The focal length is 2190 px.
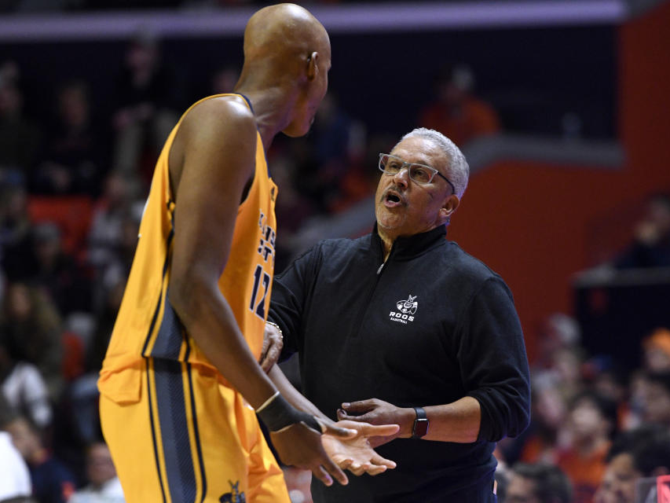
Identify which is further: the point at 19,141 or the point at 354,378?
the point at 19,141

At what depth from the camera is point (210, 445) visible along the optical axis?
5.63 m

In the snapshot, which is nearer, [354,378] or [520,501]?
[354,378]

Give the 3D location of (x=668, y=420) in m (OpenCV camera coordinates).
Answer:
(2.28, 1.15, 14.95)

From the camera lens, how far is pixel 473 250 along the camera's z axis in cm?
2187

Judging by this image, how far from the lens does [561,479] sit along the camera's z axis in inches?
425

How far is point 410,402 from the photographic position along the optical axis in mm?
7160

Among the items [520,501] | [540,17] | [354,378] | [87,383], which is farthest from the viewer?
[540,17]

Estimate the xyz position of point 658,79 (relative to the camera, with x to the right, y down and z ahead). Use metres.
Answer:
(3.71, -1.97, 25.12)

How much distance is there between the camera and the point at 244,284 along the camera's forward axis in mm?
5891

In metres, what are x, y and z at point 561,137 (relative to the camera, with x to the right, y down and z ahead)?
(2.57, -1.29, 24.92)

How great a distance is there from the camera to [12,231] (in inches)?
853

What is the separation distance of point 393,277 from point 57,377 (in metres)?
11.5

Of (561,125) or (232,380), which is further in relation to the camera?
(561,125)

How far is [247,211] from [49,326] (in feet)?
44.1

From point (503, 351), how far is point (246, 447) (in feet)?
4.40

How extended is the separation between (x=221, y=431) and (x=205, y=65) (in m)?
21.6

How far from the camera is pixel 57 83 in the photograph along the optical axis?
27537mm

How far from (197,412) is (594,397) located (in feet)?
30.3

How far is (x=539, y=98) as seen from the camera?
25.7 m

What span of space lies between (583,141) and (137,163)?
4957mm

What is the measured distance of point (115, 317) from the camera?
19144 millimetres

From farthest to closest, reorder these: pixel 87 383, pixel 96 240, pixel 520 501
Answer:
pixel 96 240, pixel 87 383, pixel 520 501
